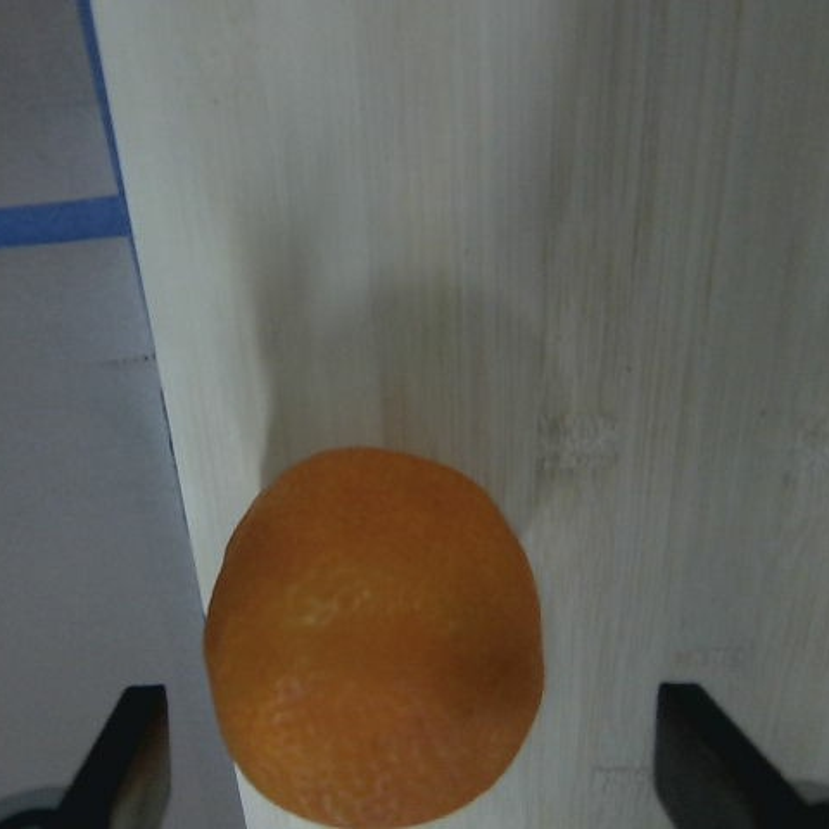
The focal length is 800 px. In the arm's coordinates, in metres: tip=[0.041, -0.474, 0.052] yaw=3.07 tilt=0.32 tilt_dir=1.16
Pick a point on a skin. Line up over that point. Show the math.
Skin: at (408, 786)
Spot straight below the gripper: (405, 704)
Offset right in the picture ≈ 0.001 m
Offset up in the picture ≈ -0.005 m
Picture right, in the arm's axes = (cos(yaw), sin(yaw)) = (cos(3.07), sin(3.07)) = (-0.997, 0.072)
Picture up, in the arm's axes = (-sin(yaw), cos(yaw)) = (-0.072, -0.997)
Move = offset right * picture right + offset up * picture up = 0.001 * (-0.997, 0.072) + (-0.005) * (-0.072, -0.997) = (-0.001, 0.005) m
Goal = tip + move = (0.041, -0.474) + (-0.001, 0.005) = (0.040, -0.469) m
Distance to move = sqrt((-0.001)^2 + 0.005^2) = 0.005 m
Lined up to begin with (within 0.02 m)? 0.005 < 0.02, so yes
